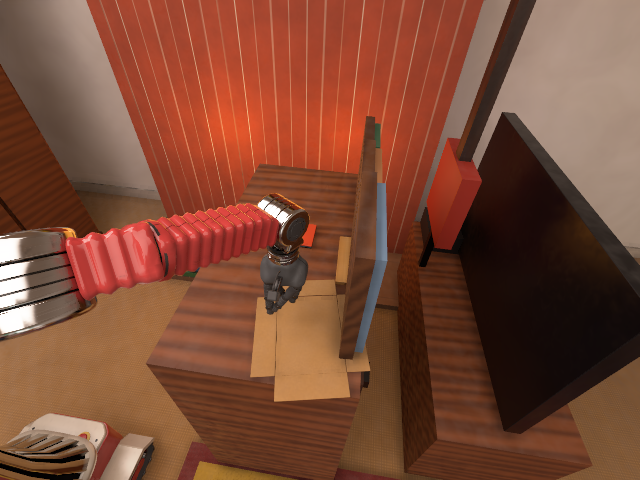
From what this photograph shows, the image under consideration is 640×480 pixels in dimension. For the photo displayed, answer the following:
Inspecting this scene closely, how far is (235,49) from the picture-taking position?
139.8 cm

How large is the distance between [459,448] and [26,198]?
85.92 inches

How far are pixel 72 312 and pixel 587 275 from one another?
92.3 cm

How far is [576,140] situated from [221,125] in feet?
6.415

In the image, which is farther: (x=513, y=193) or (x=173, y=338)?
(x=513, y=193)

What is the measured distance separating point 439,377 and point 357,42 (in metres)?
1.344

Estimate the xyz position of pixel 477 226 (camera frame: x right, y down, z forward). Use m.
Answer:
(0.661, -0.057, 1.318)

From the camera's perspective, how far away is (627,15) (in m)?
1.375

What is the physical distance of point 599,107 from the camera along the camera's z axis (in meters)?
1.629

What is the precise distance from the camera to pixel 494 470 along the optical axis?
1.064 metres

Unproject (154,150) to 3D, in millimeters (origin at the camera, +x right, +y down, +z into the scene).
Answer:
(-959, -518, 1818)

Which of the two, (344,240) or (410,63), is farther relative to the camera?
(410,63)

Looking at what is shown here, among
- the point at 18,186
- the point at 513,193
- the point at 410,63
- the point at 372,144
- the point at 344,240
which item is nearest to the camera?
the point at 372,144

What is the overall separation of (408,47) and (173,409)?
184.8cm

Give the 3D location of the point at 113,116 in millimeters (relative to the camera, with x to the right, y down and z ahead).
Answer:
(-1358, -812, 2065)

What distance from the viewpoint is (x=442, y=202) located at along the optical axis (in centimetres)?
115.7

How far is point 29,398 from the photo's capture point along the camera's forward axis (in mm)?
1393

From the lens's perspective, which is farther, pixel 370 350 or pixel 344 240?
pixel 370 350

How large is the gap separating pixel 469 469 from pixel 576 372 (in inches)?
25.56

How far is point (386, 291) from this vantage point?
1855 millimetres

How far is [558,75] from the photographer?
1560 mm

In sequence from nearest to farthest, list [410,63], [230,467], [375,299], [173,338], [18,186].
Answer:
[375,299] < [173,338] < [230,467] < [410,63] < [18,186]

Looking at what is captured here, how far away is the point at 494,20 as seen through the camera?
145.2 cm
